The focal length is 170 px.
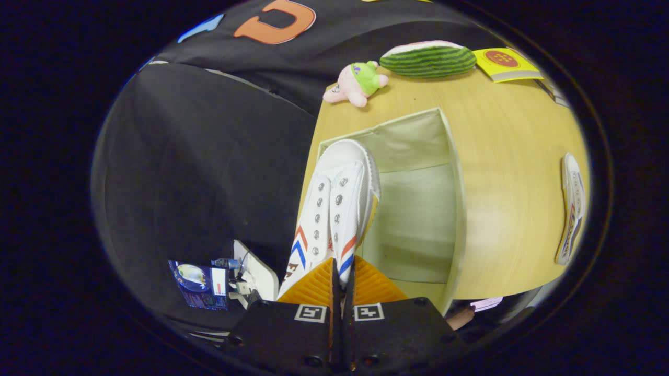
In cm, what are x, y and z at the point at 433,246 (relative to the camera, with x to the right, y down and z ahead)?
(18.0, 11.6, 28.8)

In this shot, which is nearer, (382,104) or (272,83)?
(382,104)

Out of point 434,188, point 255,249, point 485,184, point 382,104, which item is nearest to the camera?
point 485,184

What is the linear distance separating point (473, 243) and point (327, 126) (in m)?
0.62

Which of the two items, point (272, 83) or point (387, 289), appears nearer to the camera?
point (387, 289)

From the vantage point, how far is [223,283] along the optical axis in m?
0.60

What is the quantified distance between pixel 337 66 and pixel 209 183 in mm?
869

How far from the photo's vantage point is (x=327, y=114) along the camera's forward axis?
62.0 cm

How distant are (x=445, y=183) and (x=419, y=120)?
17.1 centimetres

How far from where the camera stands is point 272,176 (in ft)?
3.03

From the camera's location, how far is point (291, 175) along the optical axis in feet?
3.29

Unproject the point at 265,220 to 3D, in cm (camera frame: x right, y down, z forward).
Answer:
(-46.5, 18.1, 96.1)

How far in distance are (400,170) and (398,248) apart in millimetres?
199

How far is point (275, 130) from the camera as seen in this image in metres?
0.84

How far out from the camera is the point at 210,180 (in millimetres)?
681

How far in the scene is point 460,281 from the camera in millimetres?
229

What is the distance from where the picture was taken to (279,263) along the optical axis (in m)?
1.06
